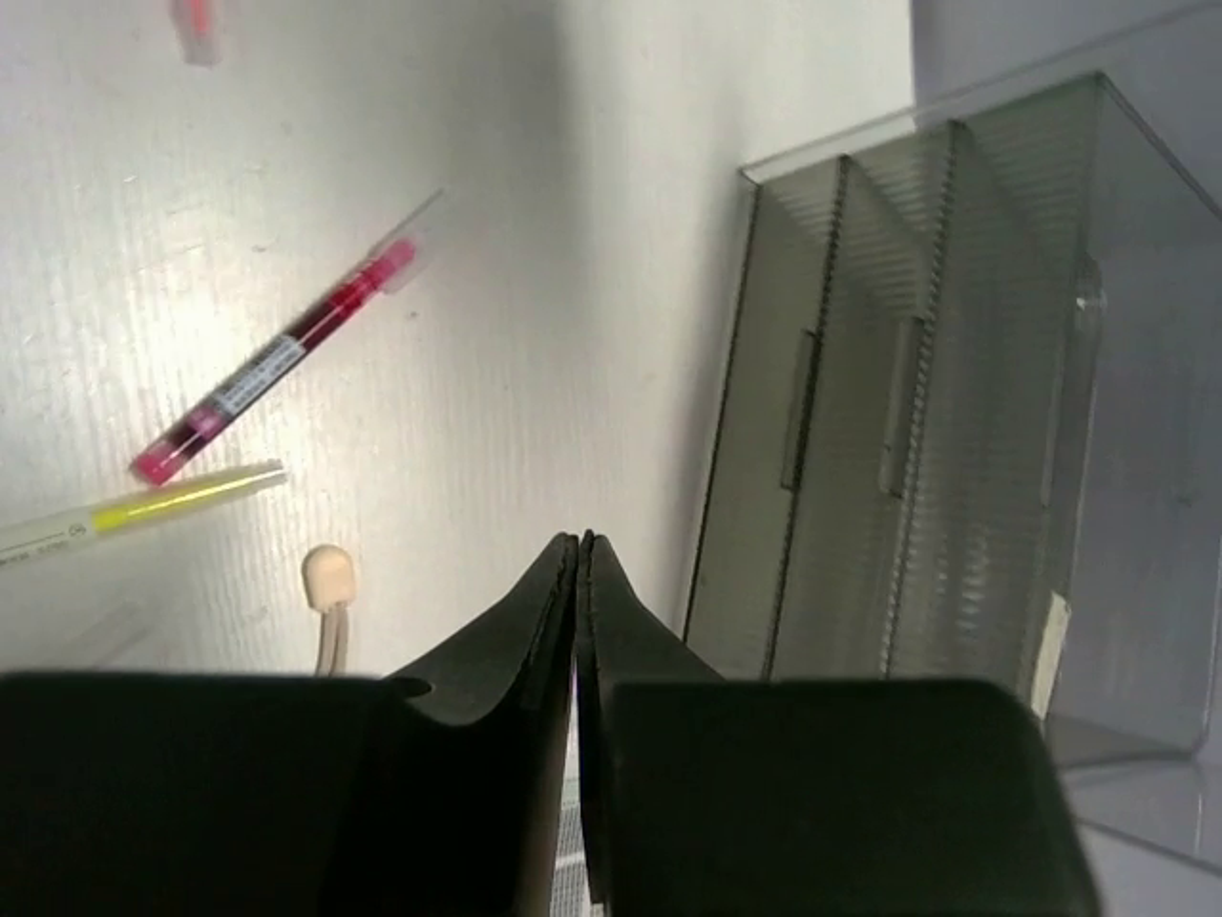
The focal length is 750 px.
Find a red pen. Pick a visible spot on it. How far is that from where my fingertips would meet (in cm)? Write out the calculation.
Where the fingertips would meet: at (579, 553), depth ≈ 14.9 cm
Red pen: at (396, 258), depth ≈ 25.8 cm
Ahead = object depth − fingertip depth = 25.8 − 14.9 = 10.9 cm
Right of the fingertips ≈ -6.8 cm
Down from the fingertips ≈ -8.9 cm
Straight-line distance = √(ahead² + right² + down²) = √(10.9² + (-6.8)² + (-8.9)²) = 15.6 cm
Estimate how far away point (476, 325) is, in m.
0.283
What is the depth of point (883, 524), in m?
0.284
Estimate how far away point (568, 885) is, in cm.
7.5
